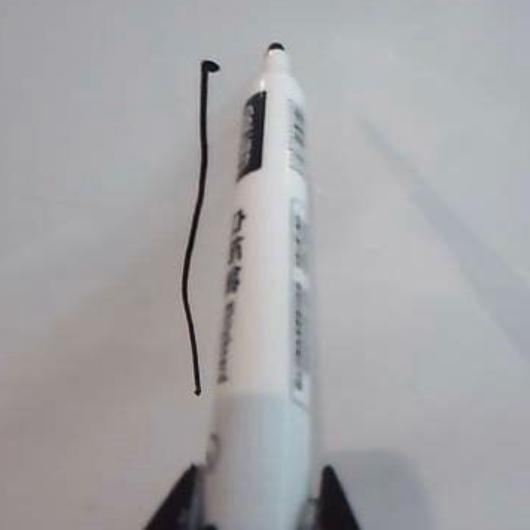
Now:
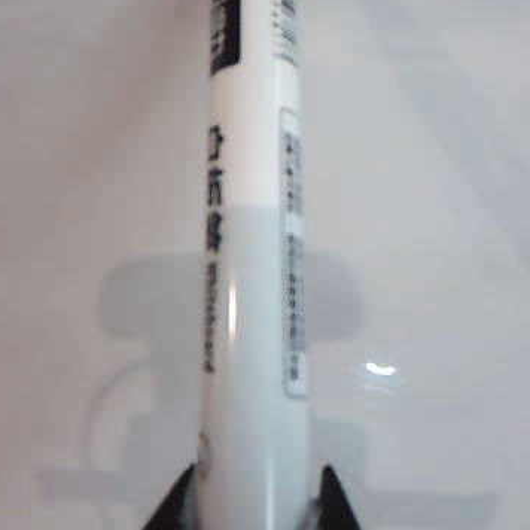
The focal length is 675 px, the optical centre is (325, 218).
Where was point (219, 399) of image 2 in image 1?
moved
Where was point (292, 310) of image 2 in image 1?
moved
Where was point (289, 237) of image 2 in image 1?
moved
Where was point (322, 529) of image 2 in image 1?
on the gripper
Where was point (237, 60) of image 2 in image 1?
moved
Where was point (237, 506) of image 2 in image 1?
moved
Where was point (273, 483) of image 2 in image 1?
moved
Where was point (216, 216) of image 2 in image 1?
moved
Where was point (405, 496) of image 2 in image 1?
out of view
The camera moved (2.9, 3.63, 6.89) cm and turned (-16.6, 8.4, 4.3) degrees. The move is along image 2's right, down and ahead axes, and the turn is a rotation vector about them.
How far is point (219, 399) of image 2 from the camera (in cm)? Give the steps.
Same point in image 1: it moved, so can't triangulate
Depth ≈ 9.1 cm
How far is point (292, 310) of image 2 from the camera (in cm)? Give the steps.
Same point in image 1: it moved, so can't triangulate
Depth ≈ 9.9 cm
